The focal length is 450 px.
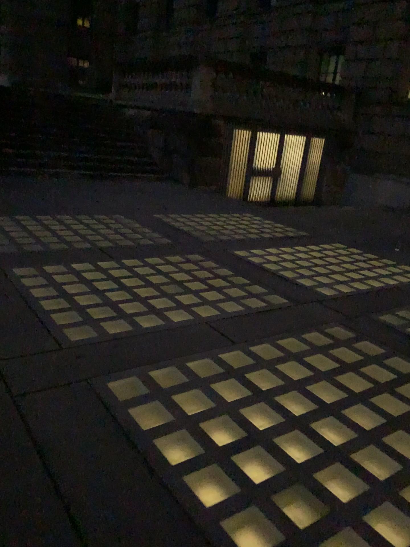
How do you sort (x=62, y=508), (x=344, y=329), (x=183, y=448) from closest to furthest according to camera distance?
(x=62, y=508) → (x=183, y=448) → (x=344, y=329)

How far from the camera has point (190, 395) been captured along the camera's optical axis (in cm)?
255

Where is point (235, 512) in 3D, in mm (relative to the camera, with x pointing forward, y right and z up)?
(1810, 123, -982)

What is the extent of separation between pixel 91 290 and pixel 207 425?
188 cm

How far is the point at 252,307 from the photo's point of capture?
389cm

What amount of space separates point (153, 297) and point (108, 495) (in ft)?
7.04

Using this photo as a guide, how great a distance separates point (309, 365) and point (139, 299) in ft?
4.91

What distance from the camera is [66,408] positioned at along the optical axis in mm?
2285

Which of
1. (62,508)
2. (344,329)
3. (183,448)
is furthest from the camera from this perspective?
(344,329)

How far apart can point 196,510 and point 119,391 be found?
0.88 m

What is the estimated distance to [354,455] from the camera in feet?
7.34

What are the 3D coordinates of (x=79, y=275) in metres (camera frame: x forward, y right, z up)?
(4.10, -1.14, -0.07)

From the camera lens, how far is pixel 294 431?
92.1 inches

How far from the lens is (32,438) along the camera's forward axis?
2053 mm

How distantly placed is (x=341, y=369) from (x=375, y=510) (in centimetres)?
119

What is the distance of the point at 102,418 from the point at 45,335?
38.3 inches

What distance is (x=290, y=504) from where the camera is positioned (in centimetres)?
188

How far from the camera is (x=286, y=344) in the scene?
3318 millimetres

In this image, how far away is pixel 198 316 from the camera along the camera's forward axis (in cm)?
358

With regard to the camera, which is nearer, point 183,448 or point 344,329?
point 183,448

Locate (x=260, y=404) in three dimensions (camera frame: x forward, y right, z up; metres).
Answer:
(2.55, 0.32, -0.77)
